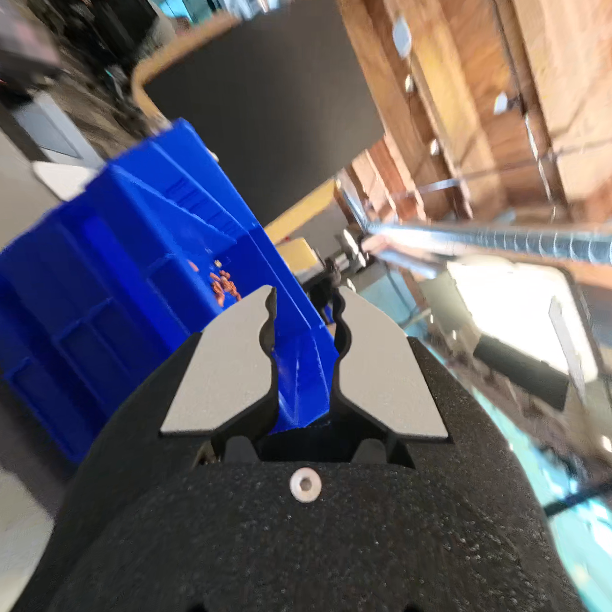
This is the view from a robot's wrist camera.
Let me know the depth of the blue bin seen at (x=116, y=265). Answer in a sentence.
The camera sees the blue bin seen at (x=116, y=265) at a depth of 6.6 in.
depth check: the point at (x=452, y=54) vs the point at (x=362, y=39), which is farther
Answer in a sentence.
Measured from the camera, the farther of the point at (x=452, y=54) and the point at (x=362, y=39) is the point at (x=362, y=39).
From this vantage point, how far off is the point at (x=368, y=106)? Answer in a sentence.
Along the camera's viewing axis, the point at (x=368, y=106) is 22.9 in out.
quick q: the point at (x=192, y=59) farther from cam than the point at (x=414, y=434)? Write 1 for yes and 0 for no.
1
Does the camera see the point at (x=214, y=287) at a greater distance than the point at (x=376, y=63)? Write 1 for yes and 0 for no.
0
